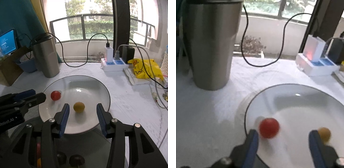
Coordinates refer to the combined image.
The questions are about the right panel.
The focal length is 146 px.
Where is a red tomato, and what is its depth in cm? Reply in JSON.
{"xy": [269, 127], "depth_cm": 17.8}
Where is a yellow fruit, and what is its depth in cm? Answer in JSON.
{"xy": [324, 133], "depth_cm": 19.5}
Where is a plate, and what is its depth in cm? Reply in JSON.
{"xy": [307, 101], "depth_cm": 25.9}
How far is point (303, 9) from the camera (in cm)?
177.8
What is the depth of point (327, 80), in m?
0.354
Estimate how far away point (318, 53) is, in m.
0.340
